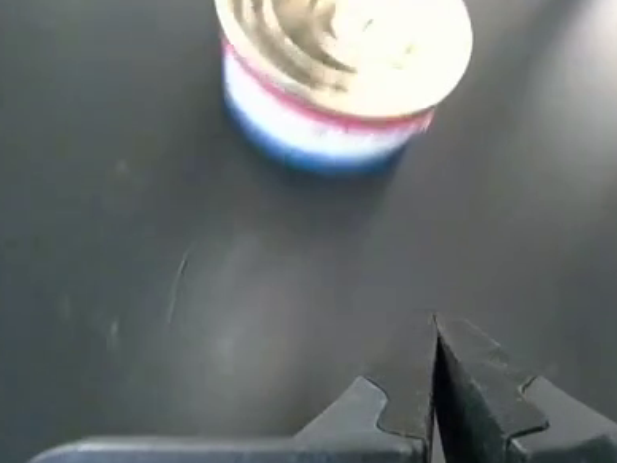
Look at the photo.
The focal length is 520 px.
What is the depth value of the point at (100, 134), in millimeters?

It's about 183 mm away.

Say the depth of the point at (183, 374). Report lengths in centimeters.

About 15.7 cm from the camera.

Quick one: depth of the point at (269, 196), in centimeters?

The point at (269, 196) sits about 18.5 cm away.

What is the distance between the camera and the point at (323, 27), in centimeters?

Its depth is about 16.5 cm.

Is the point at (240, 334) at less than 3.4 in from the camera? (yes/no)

No

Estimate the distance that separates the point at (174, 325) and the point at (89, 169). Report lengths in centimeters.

Close to 5.8 cm.

